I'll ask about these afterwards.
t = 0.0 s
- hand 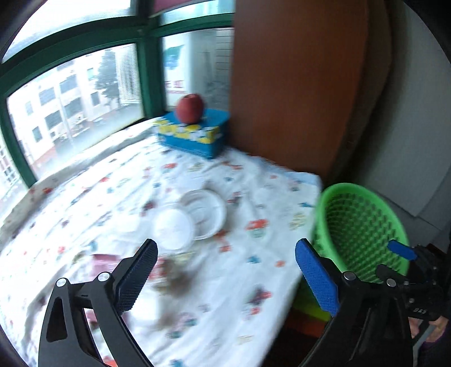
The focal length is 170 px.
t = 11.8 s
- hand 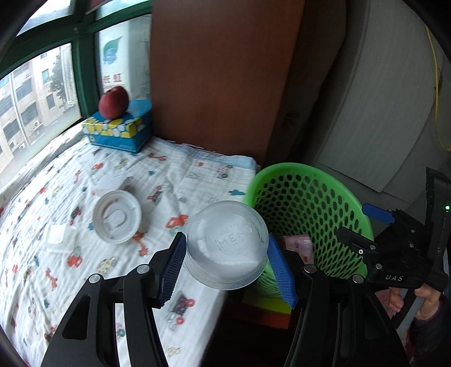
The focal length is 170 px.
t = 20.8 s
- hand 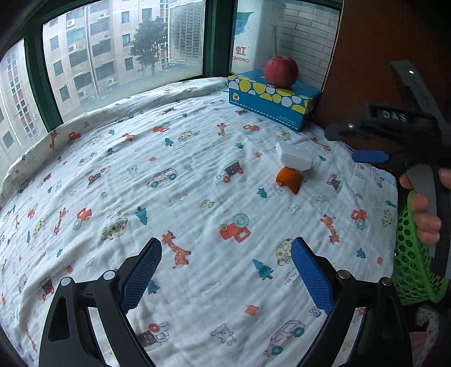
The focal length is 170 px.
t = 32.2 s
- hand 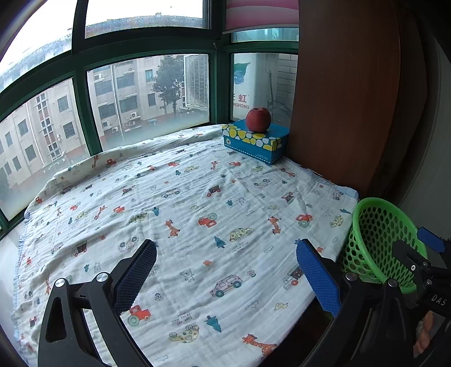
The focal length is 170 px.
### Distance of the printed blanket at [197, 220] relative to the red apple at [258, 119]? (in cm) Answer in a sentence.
I get 36.4 cm.

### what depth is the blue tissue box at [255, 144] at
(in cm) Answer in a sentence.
I'd say 53.8 cm.

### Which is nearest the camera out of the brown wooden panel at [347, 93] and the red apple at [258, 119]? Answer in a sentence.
The brown wooden panel is nearer.

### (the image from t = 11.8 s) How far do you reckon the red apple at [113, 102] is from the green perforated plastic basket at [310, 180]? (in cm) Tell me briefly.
About 50.4 cm.

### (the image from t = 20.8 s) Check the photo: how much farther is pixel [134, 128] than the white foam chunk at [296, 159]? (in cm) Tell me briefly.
Approximately 10.7 cm.

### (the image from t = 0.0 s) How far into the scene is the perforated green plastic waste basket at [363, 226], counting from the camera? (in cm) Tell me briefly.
Roughly 35.2 cm.

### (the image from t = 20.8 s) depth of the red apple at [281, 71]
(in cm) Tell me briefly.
30.7 cm or so.

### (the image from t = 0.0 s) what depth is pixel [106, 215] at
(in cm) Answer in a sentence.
Its depth is about 33.3 cm.

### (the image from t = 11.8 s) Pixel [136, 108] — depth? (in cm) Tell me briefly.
Looks like 38.9 cm.

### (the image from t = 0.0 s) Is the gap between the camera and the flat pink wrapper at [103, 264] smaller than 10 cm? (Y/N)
N

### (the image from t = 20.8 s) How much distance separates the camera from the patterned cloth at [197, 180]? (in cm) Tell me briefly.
About 26.4 cm.

